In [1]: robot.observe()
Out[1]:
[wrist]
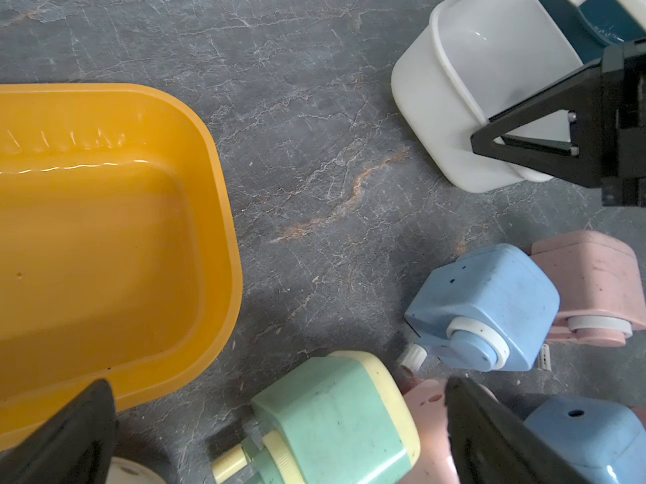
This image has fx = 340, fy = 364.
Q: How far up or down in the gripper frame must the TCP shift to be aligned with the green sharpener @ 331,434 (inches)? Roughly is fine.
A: down by 3
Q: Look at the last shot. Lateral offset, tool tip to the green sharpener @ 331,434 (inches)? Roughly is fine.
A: right by 1
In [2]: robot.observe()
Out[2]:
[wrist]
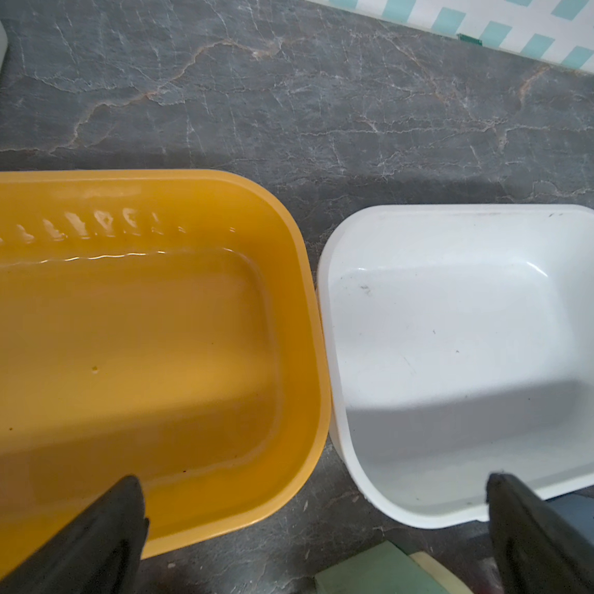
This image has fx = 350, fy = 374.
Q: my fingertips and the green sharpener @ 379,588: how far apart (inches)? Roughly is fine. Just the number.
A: 5
